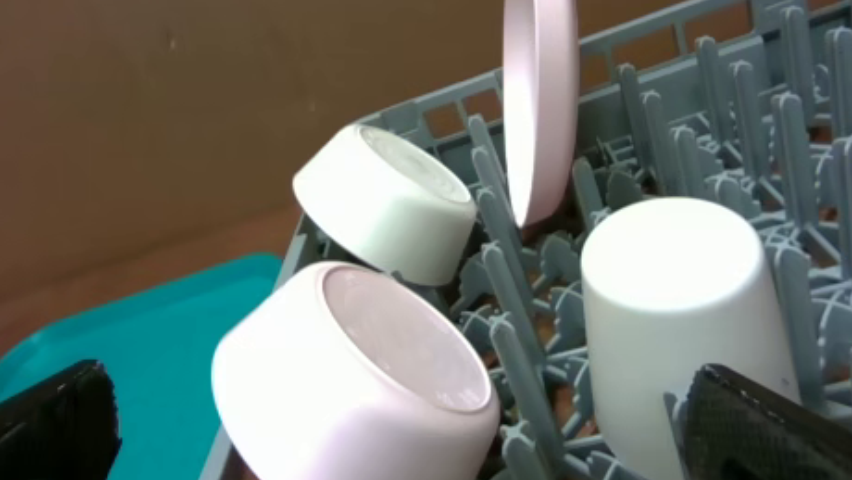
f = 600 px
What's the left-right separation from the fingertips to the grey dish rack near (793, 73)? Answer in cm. right by 26.5 centimetres
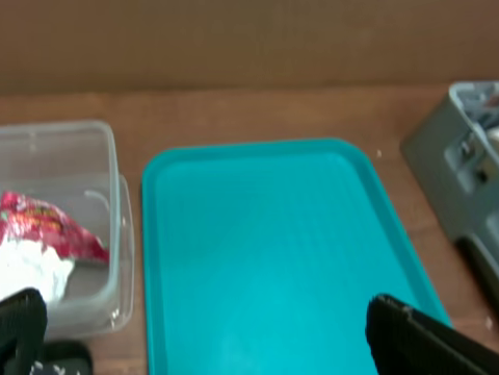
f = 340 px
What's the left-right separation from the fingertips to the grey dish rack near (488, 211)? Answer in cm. right by 30.8 centimetres
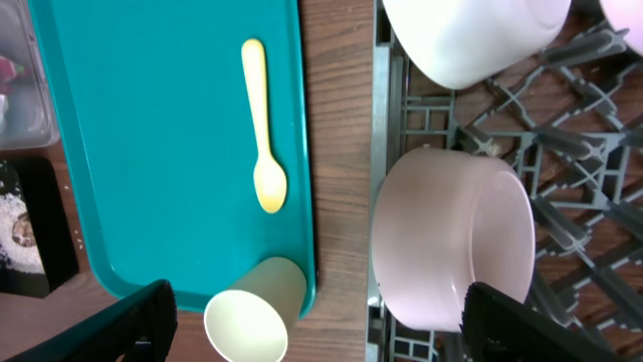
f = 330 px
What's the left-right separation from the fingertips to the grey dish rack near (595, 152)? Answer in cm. right by 13.9 centimetres
